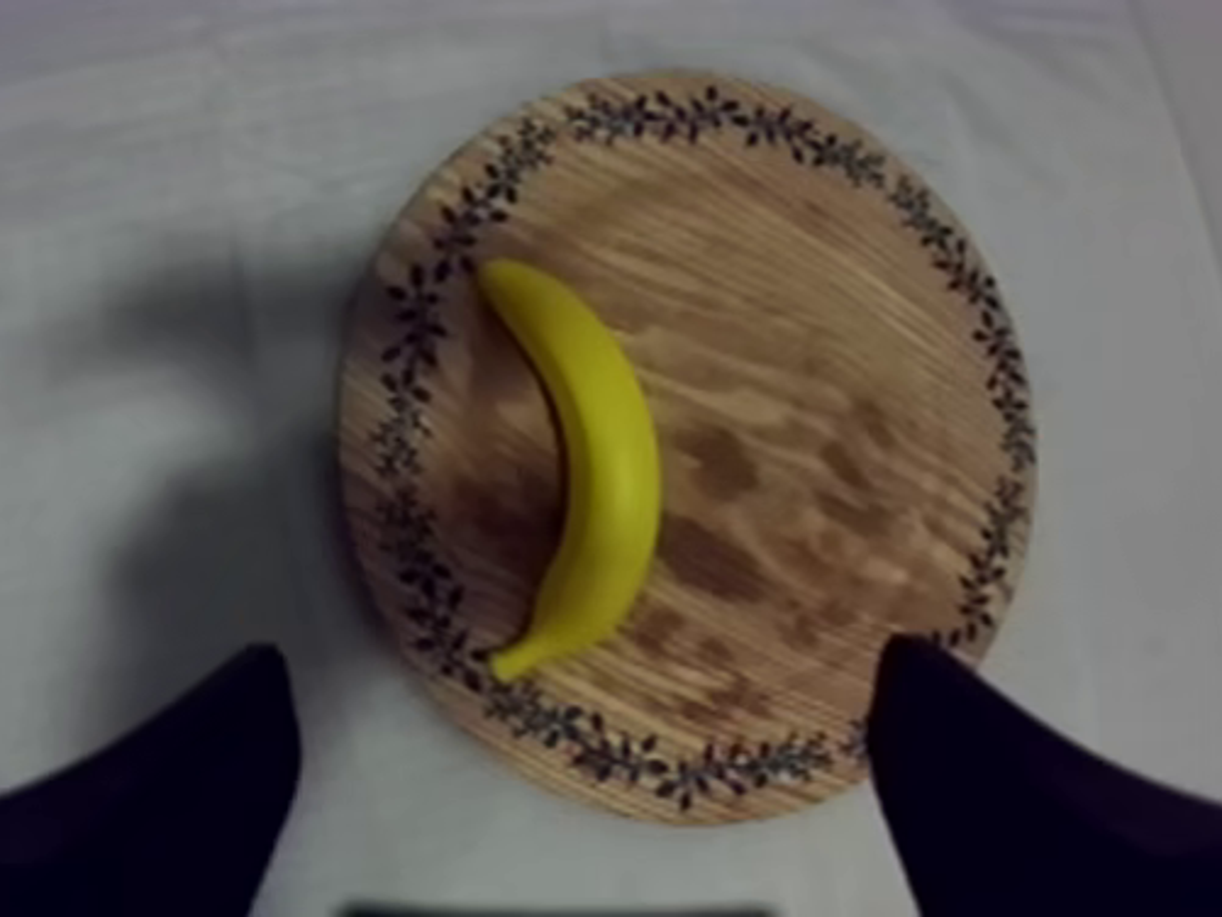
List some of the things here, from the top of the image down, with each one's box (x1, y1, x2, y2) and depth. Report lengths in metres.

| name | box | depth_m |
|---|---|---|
| round wooden board | [339, 73, 1034, 824] | 0.387 |
| yellow banana | [478, 261, 661, 680] | 0.316 |

